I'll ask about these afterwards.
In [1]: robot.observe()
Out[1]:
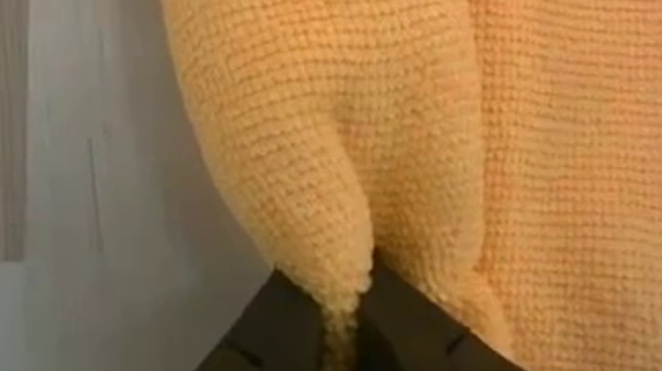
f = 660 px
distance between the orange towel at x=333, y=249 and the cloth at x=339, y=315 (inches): 0.3
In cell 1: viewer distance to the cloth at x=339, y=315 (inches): 3.5
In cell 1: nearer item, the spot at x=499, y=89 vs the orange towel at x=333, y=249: orange towel at x=333, y=249
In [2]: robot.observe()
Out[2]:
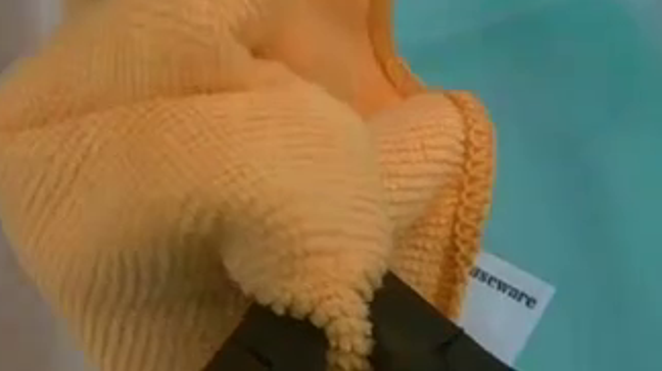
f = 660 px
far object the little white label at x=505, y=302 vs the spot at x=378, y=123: little white label at x=505, y=302
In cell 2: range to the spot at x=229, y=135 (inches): 3.7
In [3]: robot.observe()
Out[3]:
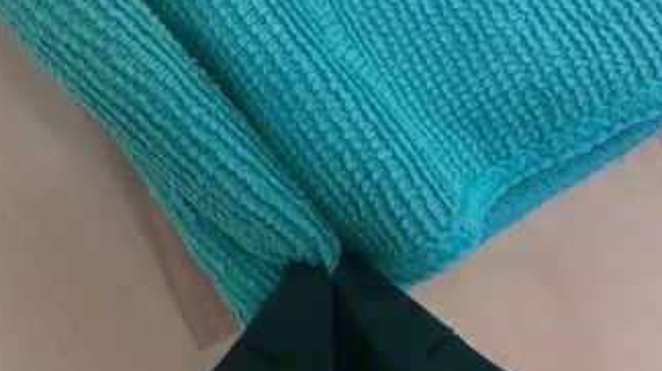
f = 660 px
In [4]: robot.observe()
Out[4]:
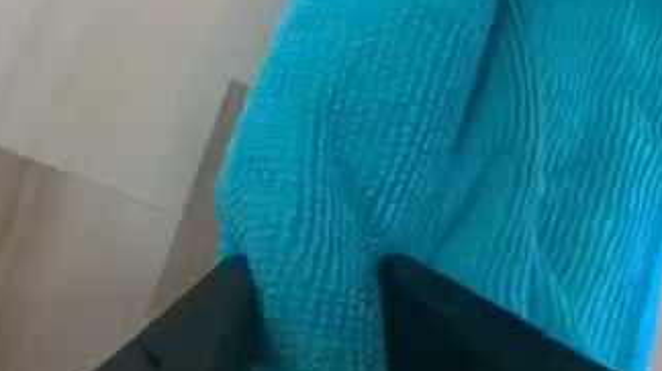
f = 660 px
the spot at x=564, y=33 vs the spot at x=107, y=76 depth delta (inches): 1.1
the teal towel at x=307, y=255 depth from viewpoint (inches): 3.7
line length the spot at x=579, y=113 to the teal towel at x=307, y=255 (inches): 2.4
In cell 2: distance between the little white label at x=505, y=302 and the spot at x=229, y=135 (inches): 7.8
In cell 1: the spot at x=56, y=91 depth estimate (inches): 3.5
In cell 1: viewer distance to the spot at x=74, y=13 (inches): 3.6
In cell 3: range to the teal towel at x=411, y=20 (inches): 4.5
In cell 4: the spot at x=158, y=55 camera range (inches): 4.1
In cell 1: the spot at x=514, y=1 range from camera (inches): 4.4
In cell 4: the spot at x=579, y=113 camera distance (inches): 4.9
